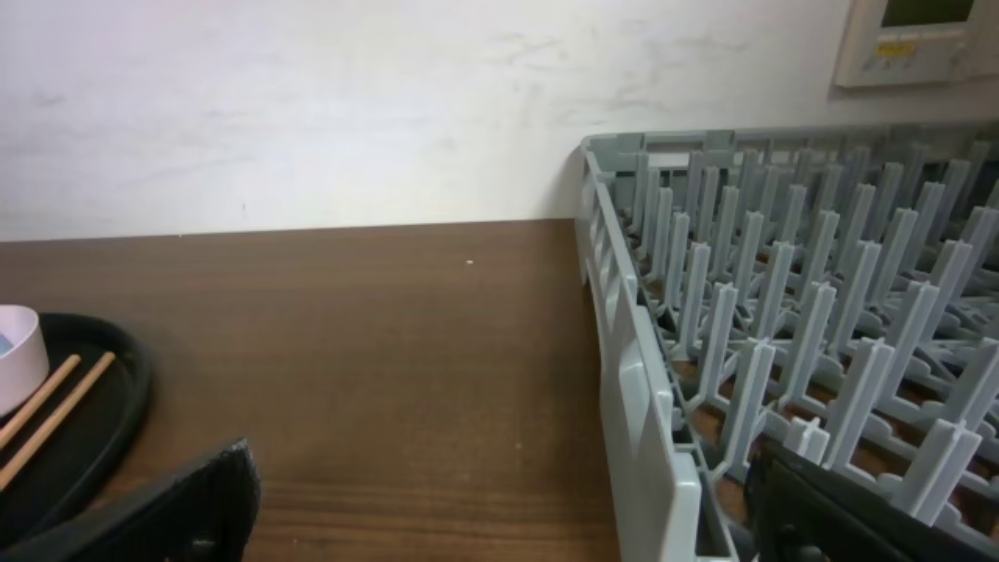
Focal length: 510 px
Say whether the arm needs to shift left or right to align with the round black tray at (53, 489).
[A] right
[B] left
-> B
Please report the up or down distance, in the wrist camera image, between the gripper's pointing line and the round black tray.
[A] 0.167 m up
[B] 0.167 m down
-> B
